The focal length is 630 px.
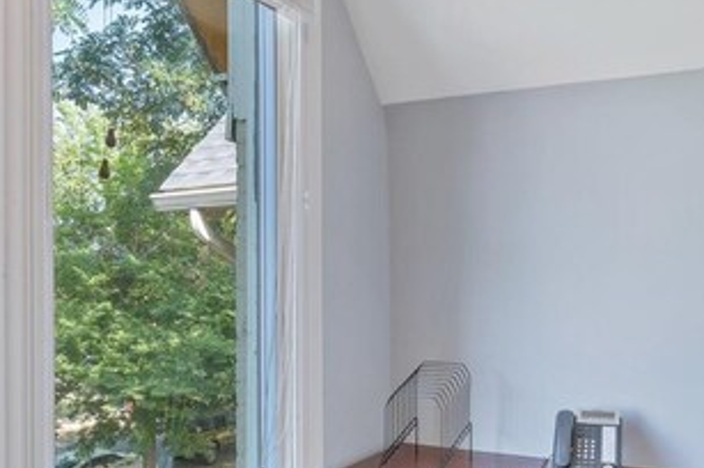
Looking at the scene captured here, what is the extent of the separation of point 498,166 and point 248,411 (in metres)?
1.09

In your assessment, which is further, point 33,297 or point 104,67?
point 104,67

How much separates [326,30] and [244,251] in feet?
2.40

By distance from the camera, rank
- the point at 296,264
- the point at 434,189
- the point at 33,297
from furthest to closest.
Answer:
the point at 434,189
the point at 296,264
the point at 33,297

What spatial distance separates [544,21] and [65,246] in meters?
1.38

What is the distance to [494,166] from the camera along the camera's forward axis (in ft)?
6.78

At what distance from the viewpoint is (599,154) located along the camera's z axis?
6.16 feet

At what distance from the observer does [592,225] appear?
1868 millimetres

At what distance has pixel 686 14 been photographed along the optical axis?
1.66 meters

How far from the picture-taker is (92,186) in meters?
1.40

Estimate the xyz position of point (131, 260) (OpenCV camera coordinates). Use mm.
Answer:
(-457, 66, 1461)

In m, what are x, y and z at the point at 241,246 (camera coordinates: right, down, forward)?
(-0.28, 0.04, 1.77)

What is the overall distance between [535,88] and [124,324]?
137 centimetres

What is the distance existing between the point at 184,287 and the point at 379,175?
0.88 meters

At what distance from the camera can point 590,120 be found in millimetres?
1906

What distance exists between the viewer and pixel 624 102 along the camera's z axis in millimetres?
1853

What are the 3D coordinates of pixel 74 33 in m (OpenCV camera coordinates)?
(-0.52, -0.37, 1.39)

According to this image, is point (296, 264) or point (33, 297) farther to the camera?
point (296, 264)

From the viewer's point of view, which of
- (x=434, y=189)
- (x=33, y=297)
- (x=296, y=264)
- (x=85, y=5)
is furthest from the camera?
(x=434, y=189)

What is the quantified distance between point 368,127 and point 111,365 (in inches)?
45.8

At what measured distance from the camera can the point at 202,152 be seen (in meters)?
1.69

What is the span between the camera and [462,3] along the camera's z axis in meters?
1.93

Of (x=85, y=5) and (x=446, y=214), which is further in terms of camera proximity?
(x=446, y=214)
